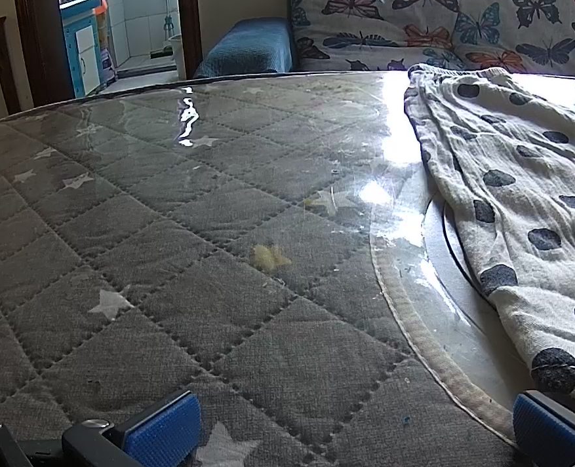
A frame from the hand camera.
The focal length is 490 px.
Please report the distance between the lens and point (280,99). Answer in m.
0.430 m.
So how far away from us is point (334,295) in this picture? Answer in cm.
19.9 cm.
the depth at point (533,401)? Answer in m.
0.116 m.
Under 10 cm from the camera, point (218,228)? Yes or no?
No.
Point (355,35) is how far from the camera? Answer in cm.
158.8 cm.
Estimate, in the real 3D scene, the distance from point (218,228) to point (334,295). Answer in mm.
80 mm.
